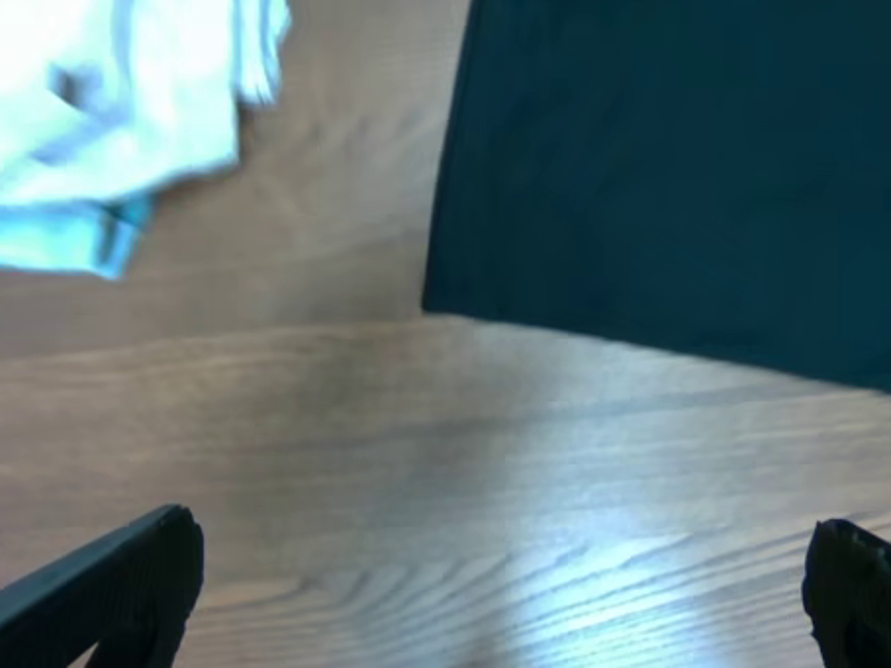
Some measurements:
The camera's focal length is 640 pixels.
Along the gripper's pointing direction, the black garment at (x=786, y=175) lies ahead of the fingertips by 32 centimeters.
In the left-right direction, the black garment at (x=786, y=175) is displaced from the claw by 17 centimeters to the right.
